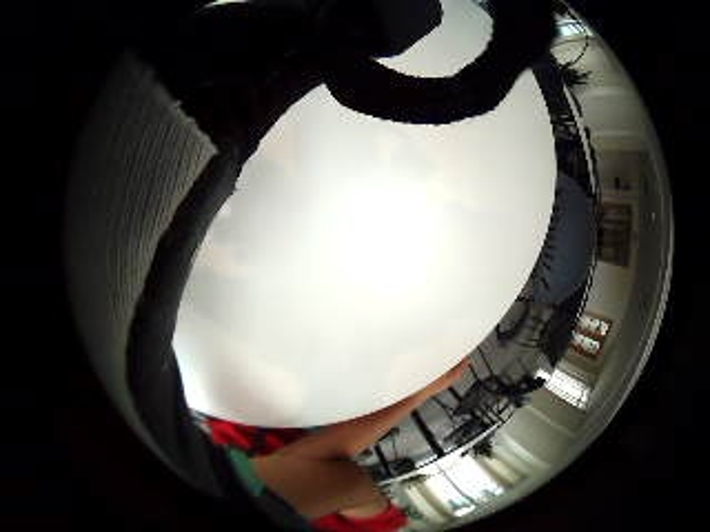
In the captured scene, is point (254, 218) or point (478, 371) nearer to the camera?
point (254, 218)

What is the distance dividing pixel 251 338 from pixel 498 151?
20.9cm

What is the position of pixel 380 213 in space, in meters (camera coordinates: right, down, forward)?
(0.010, -0.020, 0.079)

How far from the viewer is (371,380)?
0.10 m

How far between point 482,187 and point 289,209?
11.9cm

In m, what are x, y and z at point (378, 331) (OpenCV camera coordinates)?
(0.010, 0.045, 0.093)

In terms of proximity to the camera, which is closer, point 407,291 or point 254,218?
point 254,218

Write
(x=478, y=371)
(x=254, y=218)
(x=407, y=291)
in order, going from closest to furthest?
(x=254, y=218)
(x=407, y=291)
(x=478, y=371)

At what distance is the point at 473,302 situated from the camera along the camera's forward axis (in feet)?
0.37

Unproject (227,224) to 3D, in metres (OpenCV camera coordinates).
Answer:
(-0.062, -0.015, 0.064)

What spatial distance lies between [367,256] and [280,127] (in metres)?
0.08

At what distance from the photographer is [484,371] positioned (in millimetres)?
1594

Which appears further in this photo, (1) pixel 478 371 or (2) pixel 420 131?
(1) pixel 478 371

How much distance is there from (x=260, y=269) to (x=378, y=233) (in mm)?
59

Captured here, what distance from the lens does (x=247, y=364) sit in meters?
0.08

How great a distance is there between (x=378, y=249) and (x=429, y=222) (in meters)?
0.03

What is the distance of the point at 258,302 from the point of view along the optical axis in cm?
7.4

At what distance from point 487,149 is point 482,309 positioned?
4.99 inches

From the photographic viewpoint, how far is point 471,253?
0.10 m

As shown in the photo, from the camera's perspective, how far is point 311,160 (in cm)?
6.8

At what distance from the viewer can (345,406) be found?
0.10 meters

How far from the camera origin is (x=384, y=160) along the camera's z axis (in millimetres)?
74

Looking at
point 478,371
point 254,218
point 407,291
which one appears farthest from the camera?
point 478,371
